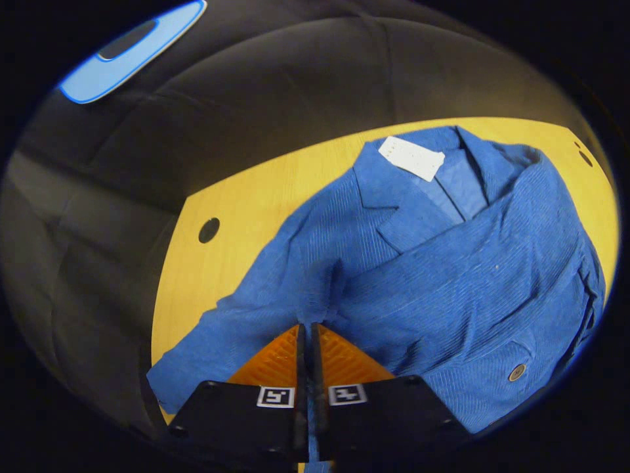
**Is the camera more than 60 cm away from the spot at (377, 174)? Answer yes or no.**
no

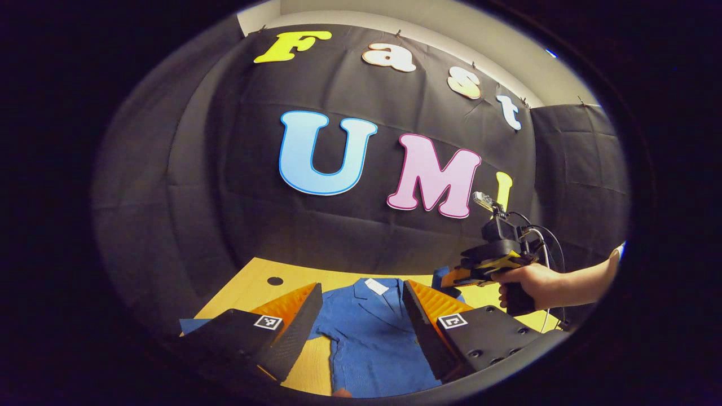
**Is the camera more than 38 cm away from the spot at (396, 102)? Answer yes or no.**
yes

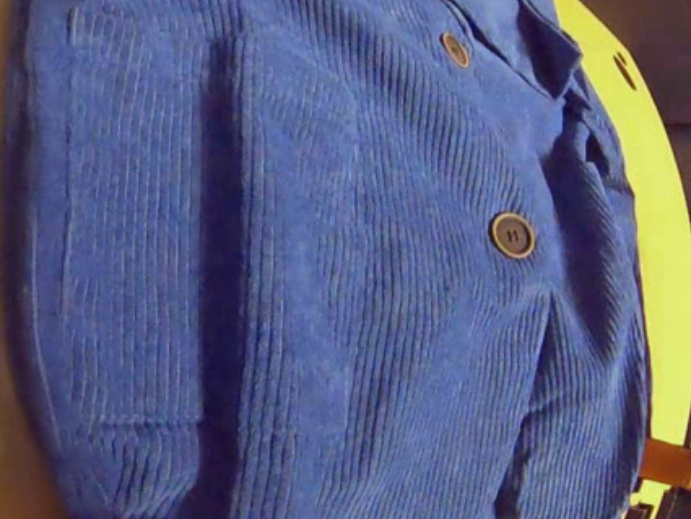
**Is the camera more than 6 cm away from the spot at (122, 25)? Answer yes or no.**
yes

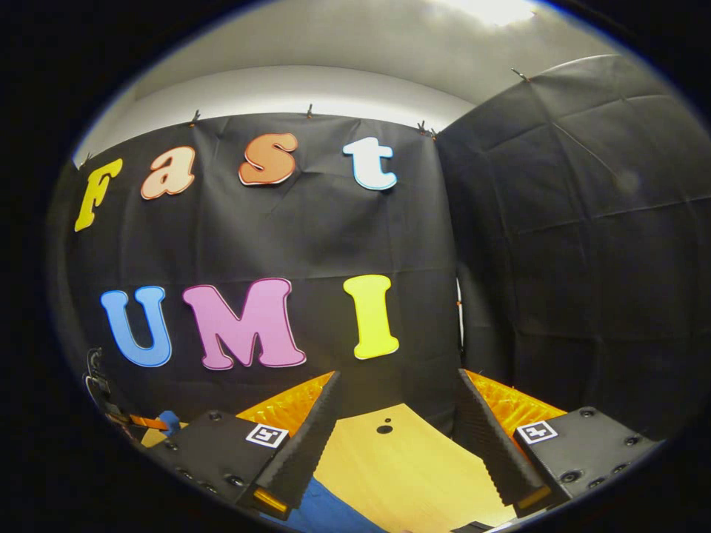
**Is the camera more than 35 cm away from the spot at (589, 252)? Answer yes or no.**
yes

